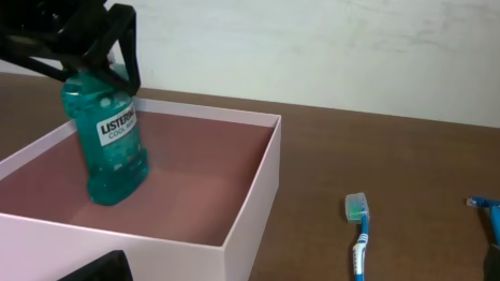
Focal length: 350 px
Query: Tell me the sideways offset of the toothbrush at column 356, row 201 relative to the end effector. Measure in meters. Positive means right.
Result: +0.062
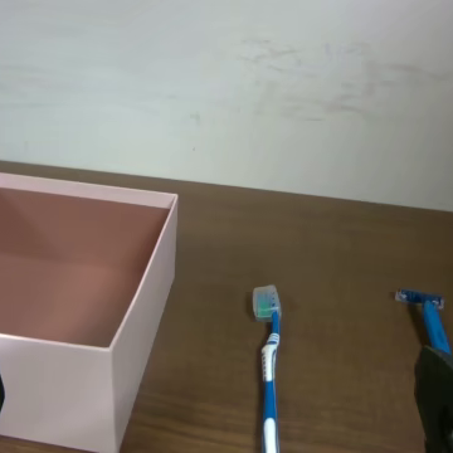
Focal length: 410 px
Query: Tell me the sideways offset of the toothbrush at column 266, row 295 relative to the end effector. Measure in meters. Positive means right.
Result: +0.062
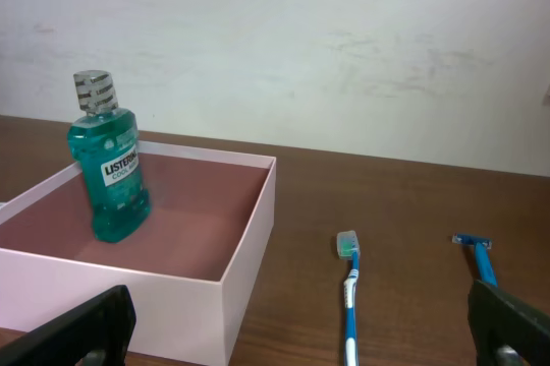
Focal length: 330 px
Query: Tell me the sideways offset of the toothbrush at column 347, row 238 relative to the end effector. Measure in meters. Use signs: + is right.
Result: +0.062
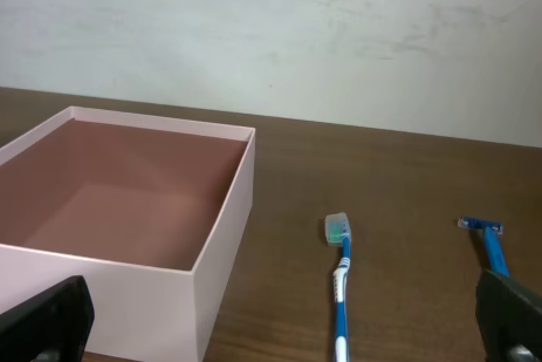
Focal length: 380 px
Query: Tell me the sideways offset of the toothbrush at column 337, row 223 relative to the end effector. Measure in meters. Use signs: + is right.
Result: +0.062
